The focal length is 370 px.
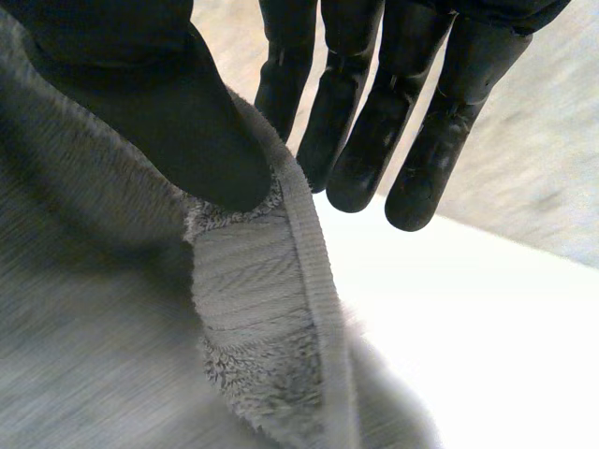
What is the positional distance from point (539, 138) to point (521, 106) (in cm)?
5.0

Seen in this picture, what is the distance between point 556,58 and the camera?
0.460 m

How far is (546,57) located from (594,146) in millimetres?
128

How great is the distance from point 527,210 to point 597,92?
16.2 cm

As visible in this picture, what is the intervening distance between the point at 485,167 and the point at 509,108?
8.4 centimetres

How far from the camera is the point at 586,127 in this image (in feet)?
1.496

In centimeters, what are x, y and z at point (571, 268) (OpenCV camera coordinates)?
(34.5, 6.0, 45.7)

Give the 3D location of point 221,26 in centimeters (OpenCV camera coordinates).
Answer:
(-15.4, -40.1, 75.4)

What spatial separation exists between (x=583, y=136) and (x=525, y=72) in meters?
0.109

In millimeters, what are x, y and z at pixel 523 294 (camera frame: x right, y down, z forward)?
(233, 75, 375)

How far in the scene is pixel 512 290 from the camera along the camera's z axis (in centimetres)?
37.7

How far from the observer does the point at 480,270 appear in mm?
399

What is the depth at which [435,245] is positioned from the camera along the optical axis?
0.437m

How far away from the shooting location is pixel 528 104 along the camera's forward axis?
1.593 ft

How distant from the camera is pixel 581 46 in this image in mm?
445

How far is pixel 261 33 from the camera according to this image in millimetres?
701

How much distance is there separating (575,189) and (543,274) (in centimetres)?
13.6

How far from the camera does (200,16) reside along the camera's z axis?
783mm
